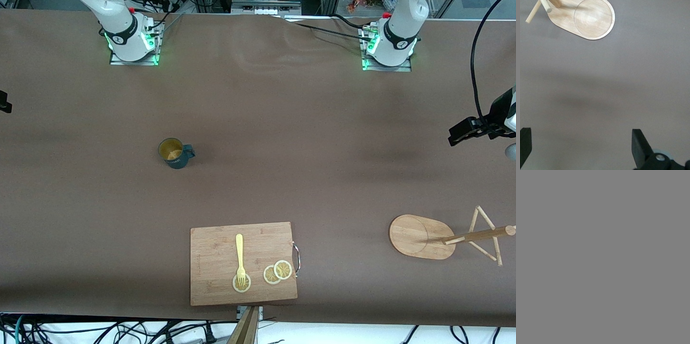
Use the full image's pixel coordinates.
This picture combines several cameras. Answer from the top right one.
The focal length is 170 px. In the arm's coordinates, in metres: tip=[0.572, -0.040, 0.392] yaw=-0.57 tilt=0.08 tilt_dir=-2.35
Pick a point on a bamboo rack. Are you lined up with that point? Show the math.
Bamboo rack: at (587, 17)
Spot straight below the gripper: (591, 66)
Error right in the picture ≈ -0.011 m
Error up in the picture ≈ 0.154 m
Picture right, in the arm's axes = (cos(yaw), sin(yaw)) = (cos(-0.57), sin(-0.57)) = (0.842, -0.540)
Picture up, in the arm's axes = (-sin(yaw), cos(yaw)) = (0.540, 0.842)
Move = error right × picture right + error up × picture up = -0.011 × (0.842, -0.540) + 0.154 × (0.540, 0.842) = (0.074, 0.136) m
New position = tip + move = (0.572, -0.040) + (0.074, 0.136) = (0.646, 0.096) m
Length of the move = √(0.074² + 0.136²) = 0.155 m
Lined up (within 0.02 m)? 0.155 ≥ 0.02, so no
